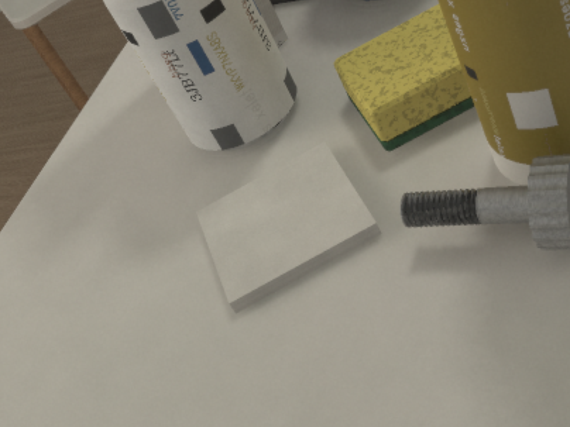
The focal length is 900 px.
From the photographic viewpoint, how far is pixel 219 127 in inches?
19.67

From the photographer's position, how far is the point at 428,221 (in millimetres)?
384

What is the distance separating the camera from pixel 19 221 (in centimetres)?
55.8

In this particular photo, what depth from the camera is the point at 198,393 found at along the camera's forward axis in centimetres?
39.4

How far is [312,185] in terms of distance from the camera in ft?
1.485

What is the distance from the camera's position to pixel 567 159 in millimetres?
350
